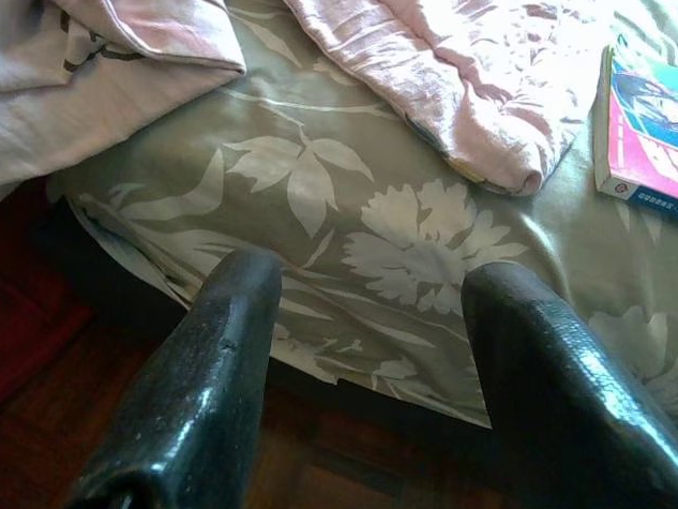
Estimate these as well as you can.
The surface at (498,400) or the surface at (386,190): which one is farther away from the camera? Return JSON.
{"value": "surface at (386,190)"}
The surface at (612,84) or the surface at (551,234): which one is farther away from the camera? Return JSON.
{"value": "surface at (612,84)"}
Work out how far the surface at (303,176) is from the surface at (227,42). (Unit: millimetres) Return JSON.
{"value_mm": 93}
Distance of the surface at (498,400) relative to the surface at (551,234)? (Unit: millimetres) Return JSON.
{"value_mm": 199}
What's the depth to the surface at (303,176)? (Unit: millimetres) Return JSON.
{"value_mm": 264}
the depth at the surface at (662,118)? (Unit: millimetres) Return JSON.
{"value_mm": 287}
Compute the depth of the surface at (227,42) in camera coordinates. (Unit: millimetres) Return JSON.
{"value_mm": 260}
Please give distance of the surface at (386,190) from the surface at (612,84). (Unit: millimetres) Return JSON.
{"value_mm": 182}
